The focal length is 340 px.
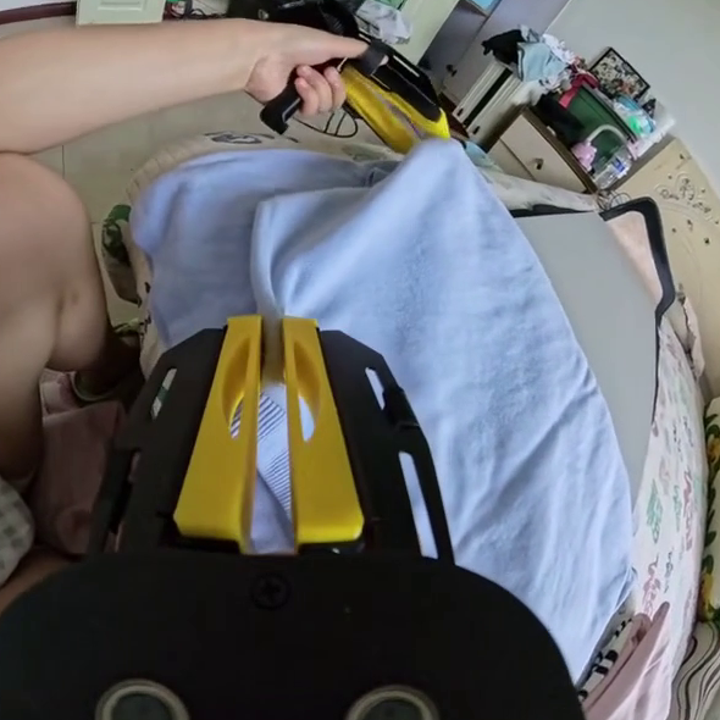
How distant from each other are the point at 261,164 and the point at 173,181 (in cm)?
7.0

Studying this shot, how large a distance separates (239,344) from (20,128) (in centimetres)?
21.9

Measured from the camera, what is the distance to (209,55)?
167 millimetres

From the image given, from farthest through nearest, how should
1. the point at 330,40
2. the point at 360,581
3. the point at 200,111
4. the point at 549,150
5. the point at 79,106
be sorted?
the point at 549,150
the point at 200,111
the point at 330,40
the point at 79,106
the point at 360,581

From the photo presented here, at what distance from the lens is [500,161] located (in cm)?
181.2

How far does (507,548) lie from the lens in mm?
214

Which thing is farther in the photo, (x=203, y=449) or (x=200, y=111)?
(x=200, y=111)

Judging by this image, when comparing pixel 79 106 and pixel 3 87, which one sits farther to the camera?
pixel 79 106

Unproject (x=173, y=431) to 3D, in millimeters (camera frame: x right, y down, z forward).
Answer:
(-42, 18, 70)

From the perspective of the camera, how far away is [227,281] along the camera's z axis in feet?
0.620

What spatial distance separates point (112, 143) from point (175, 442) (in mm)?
1295

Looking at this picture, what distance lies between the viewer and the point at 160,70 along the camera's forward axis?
0.150 metres

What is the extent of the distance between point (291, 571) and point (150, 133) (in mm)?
1381

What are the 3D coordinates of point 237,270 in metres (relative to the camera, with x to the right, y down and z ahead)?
(-0.073, -0.054, 0.193)

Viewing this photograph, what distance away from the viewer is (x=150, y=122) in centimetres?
90.8

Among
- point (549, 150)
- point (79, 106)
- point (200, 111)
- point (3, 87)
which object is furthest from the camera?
point (549, 150)

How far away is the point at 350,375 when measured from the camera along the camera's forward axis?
0.097 meters

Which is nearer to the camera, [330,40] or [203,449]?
[203,449]

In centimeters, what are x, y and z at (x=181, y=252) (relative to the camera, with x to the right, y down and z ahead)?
(-11.3, -7.0, 19.2)

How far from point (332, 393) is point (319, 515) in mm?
34

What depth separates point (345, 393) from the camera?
9.1 cm

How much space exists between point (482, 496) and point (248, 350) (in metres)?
0.193

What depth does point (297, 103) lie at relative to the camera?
0.245 m
